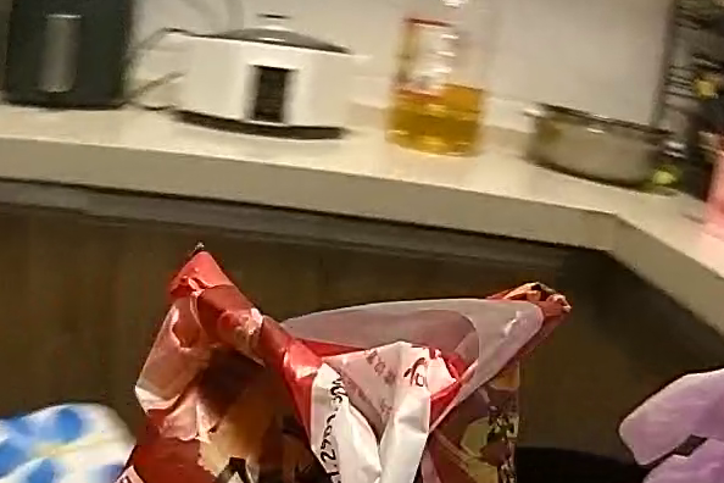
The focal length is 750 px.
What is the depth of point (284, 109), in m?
1.031
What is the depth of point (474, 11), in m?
1.127
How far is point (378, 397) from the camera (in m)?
0.121
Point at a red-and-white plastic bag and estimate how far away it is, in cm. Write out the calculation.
Pixel: (261, 411)
Edge pixels: (138, 442), (507, 480)
Size in pixels = sqrt((507 - 138)^2 + (480 - 442)^2) = 371 px
Actual size: about 7.4 cm
Distance = focal length * actual size / size in pixels = 750 * 7.4 / 371 = 15.0 cm
